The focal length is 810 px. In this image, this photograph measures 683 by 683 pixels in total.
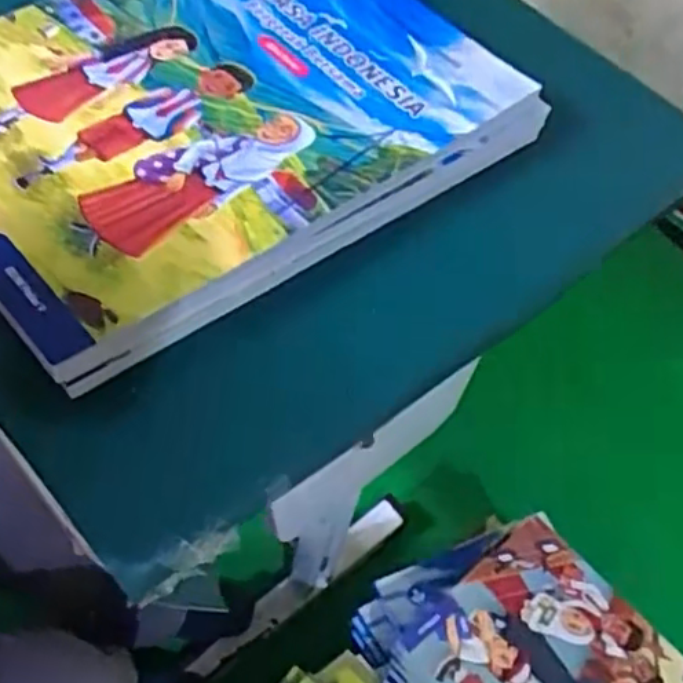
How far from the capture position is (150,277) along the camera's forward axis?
1.106 ft

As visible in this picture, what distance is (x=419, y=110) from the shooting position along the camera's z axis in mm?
416

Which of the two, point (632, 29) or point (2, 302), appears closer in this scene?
point (2, 302)

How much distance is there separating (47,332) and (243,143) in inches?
5.38

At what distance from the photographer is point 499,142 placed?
435 millimetres

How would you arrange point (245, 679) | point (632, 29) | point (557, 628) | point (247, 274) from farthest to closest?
1. point (632, 29)
2. point (245, 679)
3. point (557, 628)
4. point (247, 274)

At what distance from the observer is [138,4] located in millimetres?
433

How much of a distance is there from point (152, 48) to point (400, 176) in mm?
147

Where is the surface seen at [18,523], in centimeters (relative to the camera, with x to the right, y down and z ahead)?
(-23.2, 13.1, 56.5)

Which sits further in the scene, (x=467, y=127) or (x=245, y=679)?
(x=245, y=679)

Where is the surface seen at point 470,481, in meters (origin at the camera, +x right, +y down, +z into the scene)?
(0.179, 0.195, 1.134)

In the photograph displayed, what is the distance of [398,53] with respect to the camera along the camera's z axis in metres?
0.439

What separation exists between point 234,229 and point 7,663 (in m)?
0.327

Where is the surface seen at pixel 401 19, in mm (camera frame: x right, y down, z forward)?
(33, -180, 455)

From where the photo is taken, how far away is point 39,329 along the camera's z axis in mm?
315

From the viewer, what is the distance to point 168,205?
361mm

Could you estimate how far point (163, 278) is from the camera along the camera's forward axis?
0.338 m

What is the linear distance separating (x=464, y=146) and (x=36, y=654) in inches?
16.20

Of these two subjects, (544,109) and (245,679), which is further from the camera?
(245,679)

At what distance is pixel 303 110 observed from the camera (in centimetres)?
40.6

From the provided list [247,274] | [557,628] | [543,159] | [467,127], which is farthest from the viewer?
[557,628]

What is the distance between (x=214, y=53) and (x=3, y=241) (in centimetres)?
15.9

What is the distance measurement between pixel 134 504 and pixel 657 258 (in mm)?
1214
